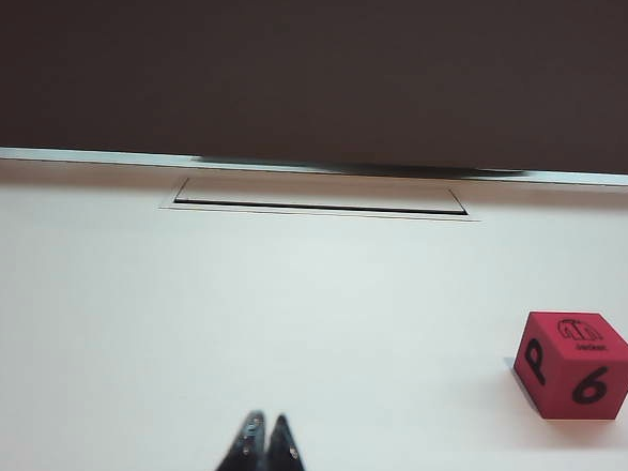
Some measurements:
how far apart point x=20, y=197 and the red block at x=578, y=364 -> 62.4 cm
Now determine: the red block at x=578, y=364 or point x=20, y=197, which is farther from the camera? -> Point x=20, y=197
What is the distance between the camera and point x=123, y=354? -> 35.8 cm
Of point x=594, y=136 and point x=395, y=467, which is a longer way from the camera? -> Point x=594, y=136
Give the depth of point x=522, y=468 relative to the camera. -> 28.6 cm
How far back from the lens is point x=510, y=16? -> 63.8 cm
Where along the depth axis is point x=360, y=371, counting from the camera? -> 35.3 cm
